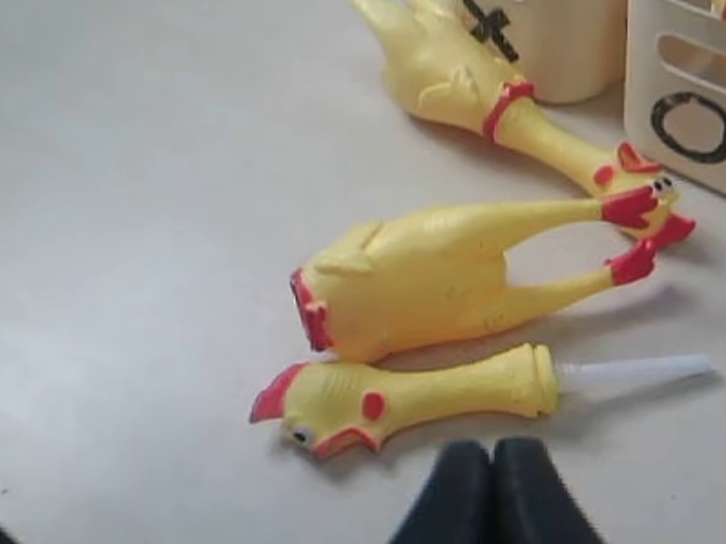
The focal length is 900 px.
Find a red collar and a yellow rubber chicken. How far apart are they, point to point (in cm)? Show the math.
Red collar: pixel (513, 92), depth ≈ 62.7 cm
Yellow rubber chicken: pixel (414, 280), depth ≈ 50.1 cm
Gap in the image plane ≈ 14.2 cm
Depth gap = 62.7 - 50.1 = 12.6 cm
Distance = √(gap in the image plane² + depth gap²) = √(14.2² + 12.6²) = 19.0 cm
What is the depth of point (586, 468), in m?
0.490
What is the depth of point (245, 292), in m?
0.581
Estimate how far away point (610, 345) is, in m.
0.546
